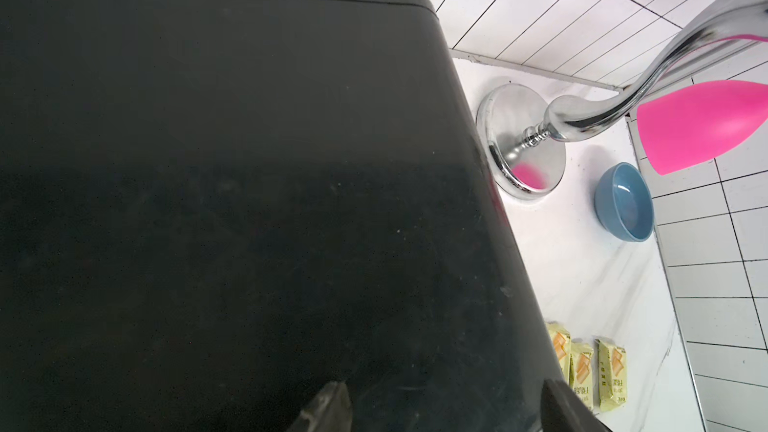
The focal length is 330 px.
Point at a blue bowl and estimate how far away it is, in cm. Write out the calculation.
Position in the image: (612, 190)
Opposite edges: (606, 170), (642, 241)
Apparent size = √((642 − 606)² + (241 − 170)²) = 80 px
Actual size ≈ 12.1 cm
Depth = focal length × actual size / apparent size = 330 × 12.1 / 80 = 49.9 cm
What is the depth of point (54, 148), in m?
0.09
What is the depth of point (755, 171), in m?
0.56
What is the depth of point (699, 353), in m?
0.64
